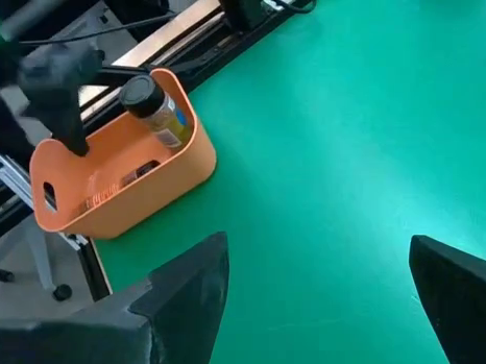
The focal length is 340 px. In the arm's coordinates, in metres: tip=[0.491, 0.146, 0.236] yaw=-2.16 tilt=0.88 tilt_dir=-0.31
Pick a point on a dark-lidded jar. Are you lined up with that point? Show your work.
Dark-lidded jar: pixel (152, 104)
Spot straight below the gripper: (385, 322)
Error right in the picture ≈ -0.200 m
Error up in the picture ≈ 0.206 m
Picture right, in the arm's axes = (cos(yaw), sin(yaw)) = (cos(-2.16), sin(-2.16)) = (-0.556, -0.831)
Picture up, in the arm's axes = (-sin(yaw), cos(yaw)) = (0.831, -0.556)
Move = error right * picture right + error up * picture up = -0.200 * (-0.556, -0.831) + 0.206 * (0.831, -0.556) = (0.282, 0.052) m
New position = tip + move = (0.491, 0.146) + (0.282, 0.052) = (0.773, 0.198) m
Length of the move = sqrt(0.282^2 + 0.052^2) = 0.287 m
Lined up (within 0.02 m)? 0.287 >= 0.02, so no
